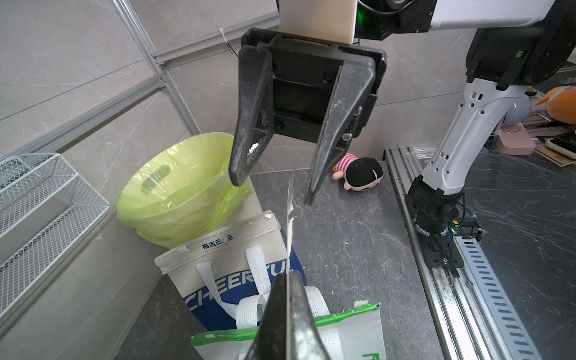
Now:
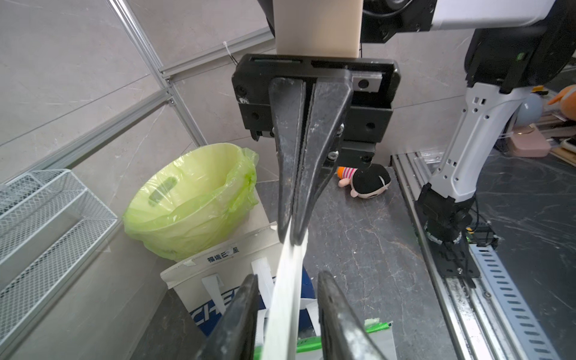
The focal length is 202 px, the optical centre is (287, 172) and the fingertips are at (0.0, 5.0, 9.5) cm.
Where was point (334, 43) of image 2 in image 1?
[332, 28]
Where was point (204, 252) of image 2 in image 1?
[199, 239]
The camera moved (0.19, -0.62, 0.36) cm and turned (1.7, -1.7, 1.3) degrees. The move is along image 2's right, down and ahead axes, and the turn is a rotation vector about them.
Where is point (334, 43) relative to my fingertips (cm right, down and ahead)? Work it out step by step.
Match in image 1: (332, 28)
Lens distortion: small
Corrected for the turn = (332, 28) rotated by (-1.7, 1.7, -1.3) degrees = (334, 35)
Shift in y = 35 - 43 = -8 px, too small to triangulate
Depth ≈ 12.3 cm
Right of the camera ≈ 2.9 cm
Down from the camera ≈ -7.4 cm
From the fingertips = (right, down, depth) - fingertips = (2.9, -7.4, 12.3) - (0.0, 5.0, 9.5) = (2.9, -12.4, 2.8) cm
Between the fingers? no
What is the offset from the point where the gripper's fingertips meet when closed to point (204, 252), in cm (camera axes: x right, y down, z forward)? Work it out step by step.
Match in image 1: (199, 239)
Lens distortion: small
Corrected for the turn = (199, 239) rotated by (-1.7, 1.7, -1.3) degrees = (207, 247)
Shift in y = 247 - 252 = -5 px, too small to triangulate
Depth ≈ 31.6 cm
Right of the camera ≈ -13.0 cm
Down from the camera ≈ 11.8 cm
From the fingertips = (right, down, depth) - fingertips = (-13.0, 11.8, 31.6) - (0.0, 5.0, 9.5) = (-13.0, 6.8, 22.1) cm
Between the fingers? no
